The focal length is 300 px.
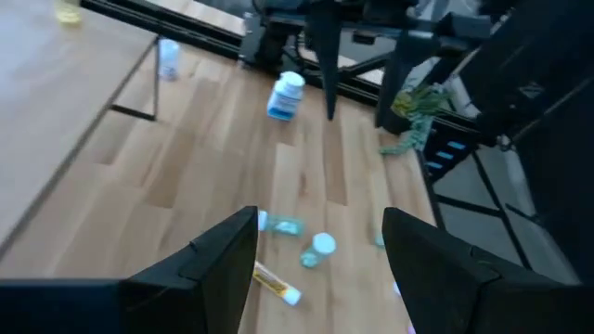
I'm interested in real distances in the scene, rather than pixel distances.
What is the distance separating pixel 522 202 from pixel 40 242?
2.757m

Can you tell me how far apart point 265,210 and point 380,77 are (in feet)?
1.725

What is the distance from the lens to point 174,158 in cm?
44.3

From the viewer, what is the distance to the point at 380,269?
1.494ft

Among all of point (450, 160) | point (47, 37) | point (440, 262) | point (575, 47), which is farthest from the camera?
point (575, 47)

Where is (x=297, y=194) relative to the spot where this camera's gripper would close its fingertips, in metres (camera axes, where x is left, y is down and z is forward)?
(0.012, 0.021, 0.375)

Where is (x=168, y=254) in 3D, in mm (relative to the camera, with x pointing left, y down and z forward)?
(157, 103, 361)

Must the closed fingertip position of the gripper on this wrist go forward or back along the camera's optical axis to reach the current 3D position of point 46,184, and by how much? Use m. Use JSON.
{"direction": "forward", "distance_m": 0.110}

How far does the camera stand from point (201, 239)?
77 mm

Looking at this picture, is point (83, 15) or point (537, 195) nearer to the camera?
point (83, 15)

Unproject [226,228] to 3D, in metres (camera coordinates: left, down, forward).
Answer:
(0.020, 0.017, 0.084)

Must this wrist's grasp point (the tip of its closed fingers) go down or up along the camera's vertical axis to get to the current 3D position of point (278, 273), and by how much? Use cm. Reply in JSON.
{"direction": "down", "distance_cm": 11.8}

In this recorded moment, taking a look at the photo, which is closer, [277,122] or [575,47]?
[277,122]

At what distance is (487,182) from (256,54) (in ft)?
7.397

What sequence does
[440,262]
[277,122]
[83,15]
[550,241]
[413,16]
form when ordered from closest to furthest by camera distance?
[440,262], [413,16], [83,15], [277,122], [550,241]

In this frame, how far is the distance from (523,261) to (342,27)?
2191 millimetres

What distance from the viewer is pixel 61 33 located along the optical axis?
0.311m

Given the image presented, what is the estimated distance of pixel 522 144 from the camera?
2.527m

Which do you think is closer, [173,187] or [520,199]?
[173,187]

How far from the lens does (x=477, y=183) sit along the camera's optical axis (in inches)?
87.06

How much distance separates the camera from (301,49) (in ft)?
2.266

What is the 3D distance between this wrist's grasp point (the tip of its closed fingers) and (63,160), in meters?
0.233

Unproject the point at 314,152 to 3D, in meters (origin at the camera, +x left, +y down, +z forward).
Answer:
(-0.028, -0.031, 0.557)

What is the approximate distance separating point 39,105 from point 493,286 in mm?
335

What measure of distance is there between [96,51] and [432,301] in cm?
37.8

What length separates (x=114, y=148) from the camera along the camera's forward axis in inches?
16.46

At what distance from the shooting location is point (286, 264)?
1.335ft
